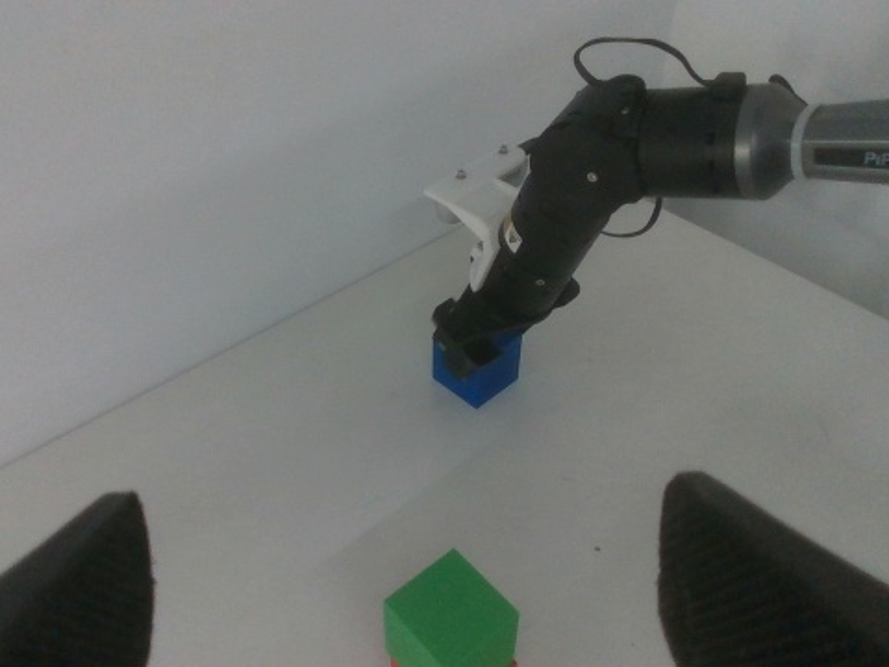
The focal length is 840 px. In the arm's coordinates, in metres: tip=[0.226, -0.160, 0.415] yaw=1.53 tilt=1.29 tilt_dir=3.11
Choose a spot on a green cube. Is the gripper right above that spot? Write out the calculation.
Green cube: at (449, 614)
Going straight down, the gripper lands: below the image
Gap right in the image ≈ 0.012 m
Gap up in the image ≈ 0.176 m
Image right, in the arm's axes = (cos(yaw), sin(yaw)) = (cos(1.53), sin(1.53)) = (0.041, 0.999)
Image up, in the arm's axes = (-sin(yaw), cos(yaw)) = (-0.999, 0.041)
Move = gap right * image right + gap up * image up = 0.012 * (0.041, 0.999) + 0.176 * (-0.999, 0.041) = (-0.175, 0.019) m
New position = tip + move = (0.226, -0.160) + (-0.175, 0.019) = (0.051, -0.141) m
Length of the move = sqrt((-0.175)^2 + 0.019^2) = 0.176 m
Lined up (within 0.02 m)? 0.176 >= 0.02, so no
